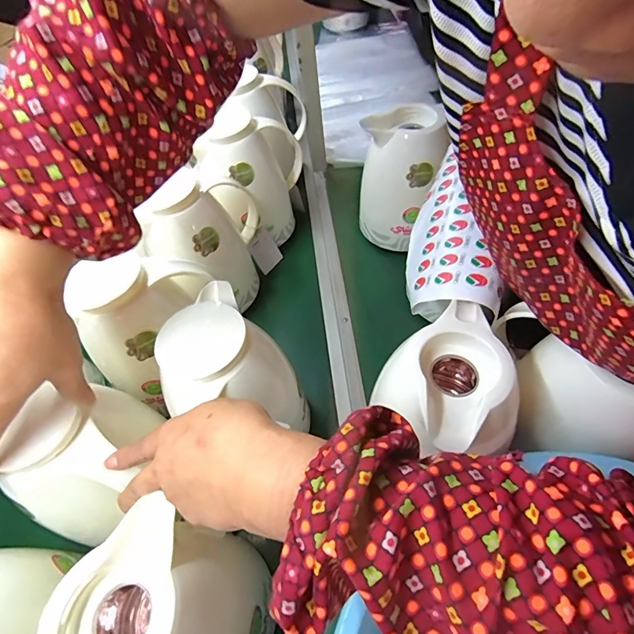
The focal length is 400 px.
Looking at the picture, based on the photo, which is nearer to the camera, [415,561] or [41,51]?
[415,561]

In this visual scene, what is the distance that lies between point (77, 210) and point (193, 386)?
0.558 ft

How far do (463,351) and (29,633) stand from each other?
1.463 ft

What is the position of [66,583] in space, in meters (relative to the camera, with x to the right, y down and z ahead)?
(-0.171, 0.183, 0.272)

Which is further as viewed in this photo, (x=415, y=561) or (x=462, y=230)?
(x=462, y=230)

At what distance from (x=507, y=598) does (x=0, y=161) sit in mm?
338

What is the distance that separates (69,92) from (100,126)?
2.2cm

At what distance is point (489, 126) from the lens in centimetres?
26.0

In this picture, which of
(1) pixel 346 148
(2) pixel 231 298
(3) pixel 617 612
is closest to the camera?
(3) pixel 617 612

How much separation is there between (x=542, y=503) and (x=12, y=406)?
32.7 centimetres

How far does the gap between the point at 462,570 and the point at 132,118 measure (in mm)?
323

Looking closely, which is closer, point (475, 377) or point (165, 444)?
point (165, 444)

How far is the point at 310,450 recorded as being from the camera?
0.23m

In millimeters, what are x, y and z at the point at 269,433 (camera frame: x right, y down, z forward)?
(-29, 71, 240)

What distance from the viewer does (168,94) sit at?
0.858 feet

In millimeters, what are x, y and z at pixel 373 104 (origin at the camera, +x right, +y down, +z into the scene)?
(148, -555, 1037)

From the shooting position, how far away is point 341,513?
18.6cm

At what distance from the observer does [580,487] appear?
20.0 cm

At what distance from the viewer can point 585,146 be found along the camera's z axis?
224 mm

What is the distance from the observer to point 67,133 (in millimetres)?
243

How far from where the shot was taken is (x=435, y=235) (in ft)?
1.47

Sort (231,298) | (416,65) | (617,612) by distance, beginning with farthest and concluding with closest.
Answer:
(416,65)
(231,298)
(617,612)

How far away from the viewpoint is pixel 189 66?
0.25m
